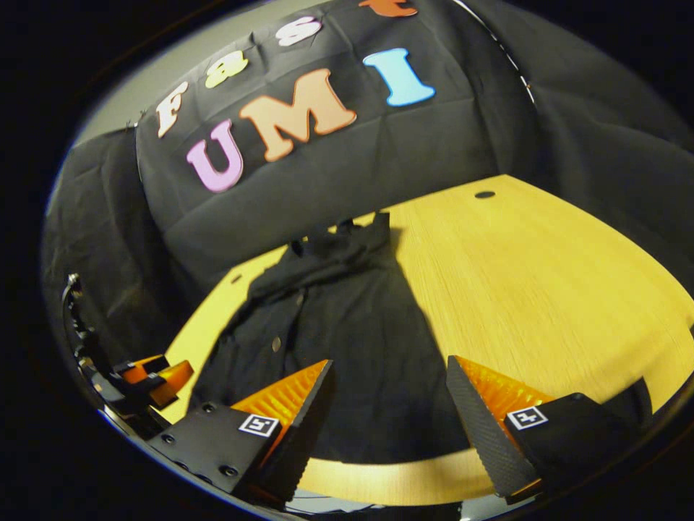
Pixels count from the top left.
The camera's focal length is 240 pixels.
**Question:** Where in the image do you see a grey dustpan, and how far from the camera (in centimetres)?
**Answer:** I can't find the grey dustpan in this picture.

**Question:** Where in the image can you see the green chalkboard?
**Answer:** I don't see a green chalkboard.

**Question:** Hey, which is nearer the camera, the spot at <252, 119> or the garment located at <358, 318>?
**Answer:** The garment located at <358, 318>.

**Question:** the depth at the spot at <202, 191>? Roughly is fine.
**Answer:** 85 cm.

**Question:** For the spot at <559, 188> and the spot at <544, 221>, whose distance to the camera is larger?
**Answer:** The spot at <559, 188>.

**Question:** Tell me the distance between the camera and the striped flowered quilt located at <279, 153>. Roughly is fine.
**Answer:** The camera can't see the striped flowered quilt from here.

